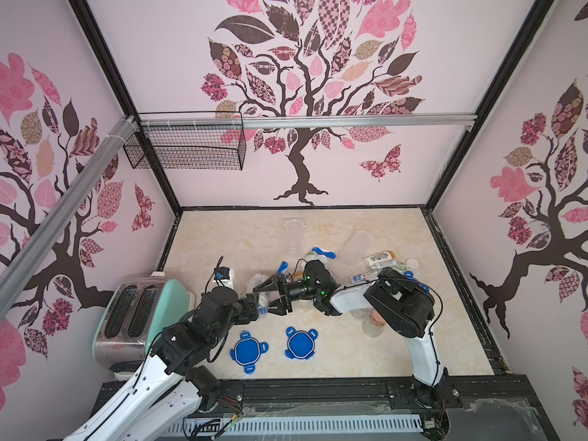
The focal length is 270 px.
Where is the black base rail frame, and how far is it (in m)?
(448, 406), 0.740 m
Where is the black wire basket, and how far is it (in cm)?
(215, 146), 81.8 cm
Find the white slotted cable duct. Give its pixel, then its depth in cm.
(246, 423), 71.7 cm
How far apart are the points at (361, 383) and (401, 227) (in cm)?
66.7
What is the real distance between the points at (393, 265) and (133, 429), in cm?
89.2
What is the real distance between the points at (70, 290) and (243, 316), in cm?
45.2
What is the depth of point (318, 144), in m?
1.053
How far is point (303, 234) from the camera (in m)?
1.124
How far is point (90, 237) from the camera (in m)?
0.745
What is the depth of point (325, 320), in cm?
90.2
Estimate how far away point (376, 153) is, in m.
1.074
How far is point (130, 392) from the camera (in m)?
0.445
